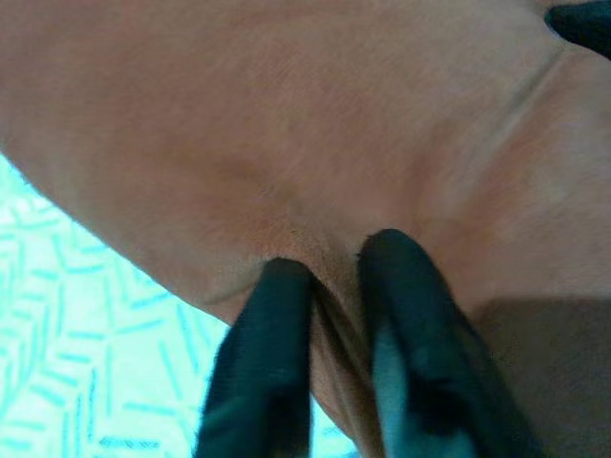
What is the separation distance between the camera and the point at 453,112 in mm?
114

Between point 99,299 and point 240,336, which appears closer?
point 240,336

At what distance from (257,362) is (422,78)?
0.318 feet

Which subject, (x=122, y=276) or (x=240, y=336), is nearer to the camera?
(x=240, y=336)

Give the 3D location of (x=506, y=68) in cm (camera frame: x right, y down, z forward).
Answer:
(6.1, -5.0, 11.9)

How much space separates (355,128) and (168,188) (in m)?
0.06

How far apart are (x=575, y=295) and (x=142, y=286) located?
228mm

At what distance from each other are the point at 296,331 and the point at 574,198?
0.08 meters

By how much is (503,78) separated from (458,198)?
0.04 meters

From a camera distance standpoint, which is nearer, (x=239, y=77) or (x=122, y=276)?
(x=239, y=77)

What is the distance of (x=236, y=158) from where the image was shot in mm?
117

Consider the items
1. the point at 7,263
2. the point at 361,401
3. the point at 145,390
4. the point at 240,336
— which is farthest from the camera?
the point at 7,263

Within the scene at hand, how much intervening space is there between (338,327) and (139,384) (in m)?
0.18

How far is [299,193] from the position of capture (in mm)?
111

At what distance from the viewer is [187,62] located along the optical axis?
0.428ft

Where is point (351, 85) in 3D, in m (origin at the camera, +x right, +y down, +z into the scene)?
(0.013, -0.044, 0.117)

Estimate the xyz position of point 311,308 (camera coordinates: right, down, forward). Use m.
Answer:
(0.001, 0.015, 0.073)

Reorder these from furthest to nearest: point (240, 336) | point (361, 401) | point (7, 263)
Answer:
1. point (7, 263)
2. point (361, 401)
3. point (240, 336)

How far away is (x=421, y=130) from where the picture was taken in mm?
113

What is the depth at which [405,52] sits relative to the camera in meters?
0.12

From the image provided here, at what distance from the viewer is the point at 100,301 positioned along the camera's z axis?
0.25 meters

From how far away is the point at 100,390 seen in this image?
22.9 cm

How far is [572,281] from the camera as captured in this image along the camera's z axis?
94 mm
